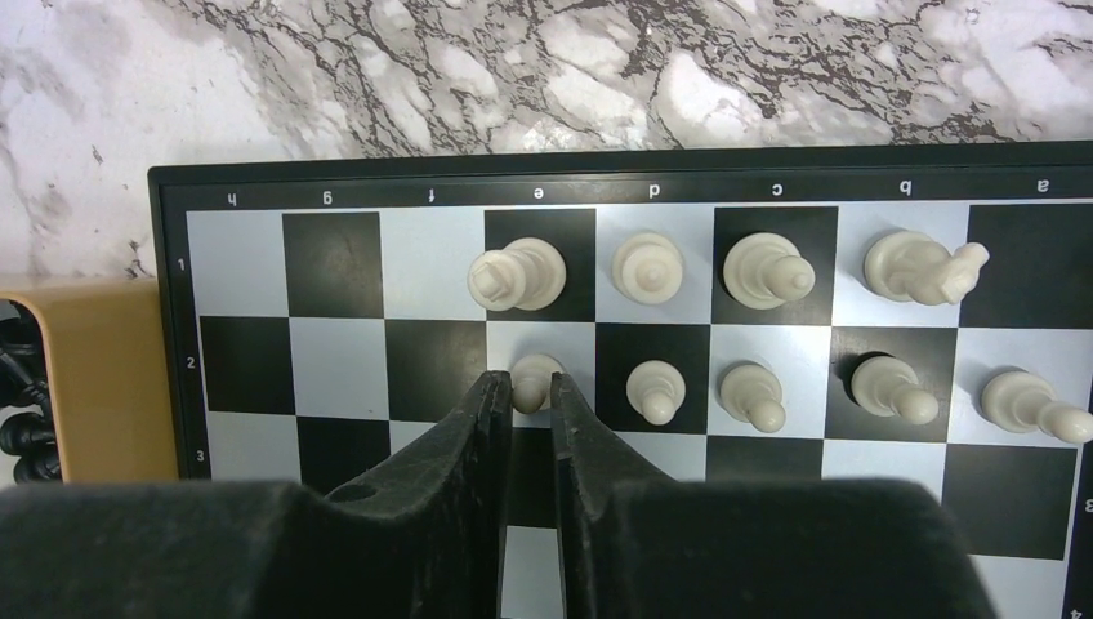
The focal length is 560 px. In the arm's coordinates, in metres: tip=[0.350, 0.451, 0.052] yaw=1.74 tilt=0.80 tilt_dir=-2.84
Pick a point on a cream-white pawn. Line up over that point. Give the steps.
Cream-white pawn: at (1022, 406)
Going straight down, the gripper lands at: (537, 375)
Gap right in the picture: about 0.124 m
Gap up in the picture: about -0.005 m
Picture right, in the arm's axes = (cos(yaw), sin(yaw)) = (cos(1.74), sin(1.74)) = (-0.168, 0.986)
Picture up, in the arm's axes = (-sin(yaw), cos(yaw)) = (-0.986, -0.168)
Move = gap right * picture right + gap up * picture up = 0.124 * (-0.168, 0.986) + (-0.005) * (-0.986, -0.168) = (-0.016, 0.123) m
Target = tip + move = (0.350, 0.451) + (-0.016, 0.123) = (0.334, 0.574) m
Length of the move = sqrt((-0.016)^2 + 0.123^2) = 0.124 m
Already lined up (within 0.02 m)? 0.124 >= 0.02, so no
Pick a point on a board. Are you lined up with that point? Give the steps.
Board: at (331, 334)
Going straight down, the gripper lands at: (537, 375)
Gap right in the picture: about -0.064 m
Gap up in the picture: about 0.012 m
Picture right, in the arm's axes = (cos(yaw), sin(yaw)) = (cos(1.74), sin(1.74)) = (-0.168, 0.986)
Picture up, in the arm's axes = (-sin(yaw), cos(yaw)) = (-0.986, -0.168)
Move = gap right * picture right + gap up * picture up = -0.064 * (-0.168, 0.986) + 0.012 * (-0.986, -0.168) = (-0.001, -0.065) m
Target = tip + move = (0.350, 0.451) + (-0.001, -0.065) = (0.349, 0.386) m
Length of the move = sqrt((-0.001)^2 + (-0.065)^2) = 0.065 m
Lined up (within 0.02 m)? 0.065 >= 0.02, so no
